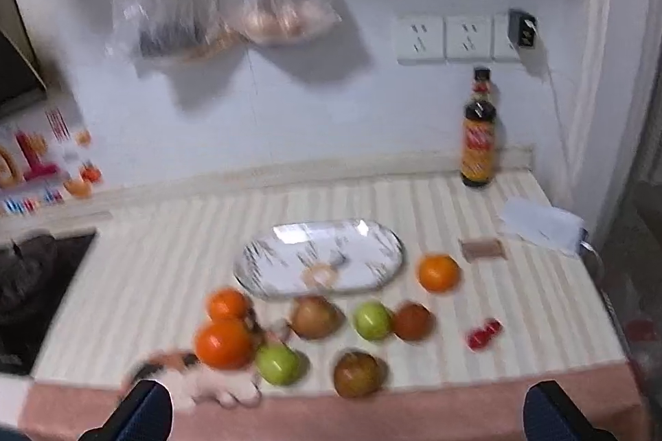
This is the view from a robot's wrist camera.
Q: Measured horizontally, which is nearer the right border of the photo: the sauce bottle at (478,153) or the brownish fruit at (359,373)?
A: the sauce bottle
Q: If a pointer landed on the brownish fruit at (359,373) when it was meant for the sauce bottle at (478,153), which direction would correct it, left or right?
A: right
Q: When a scanner sweeps this picture from top to bottom, does it reach the brownish fruit at (359,373) later than the sauce bottle at (478,153)?
A: yes
